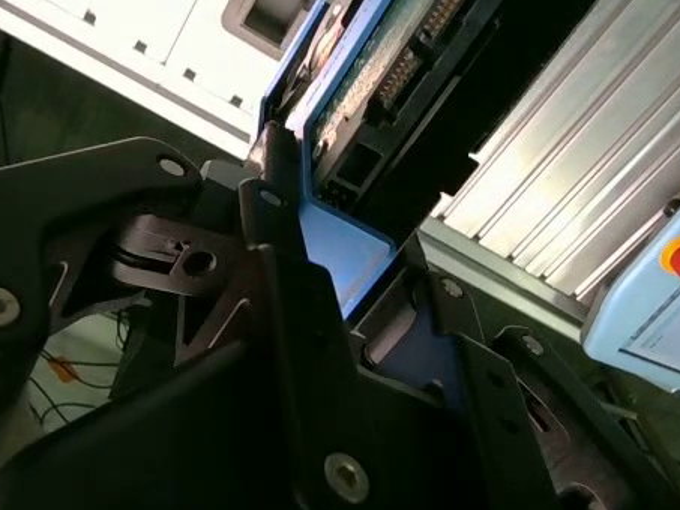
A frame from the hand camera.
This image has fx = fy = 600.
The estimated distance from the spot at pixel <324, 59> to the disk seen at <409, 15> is 0.054 meters.
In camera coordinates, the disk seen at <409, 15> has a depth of 0.126 meters.
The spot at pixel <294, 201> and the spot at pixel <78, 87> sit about 1.271 meters from each other.
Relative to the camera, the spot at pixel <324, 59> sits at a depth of 0.175 meters.
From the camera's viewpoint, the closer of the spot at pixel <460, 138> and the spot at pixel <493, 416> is the spot at pixel <493, 416>.
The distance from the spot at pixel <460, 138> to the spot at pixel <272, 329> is 0.067 meters.
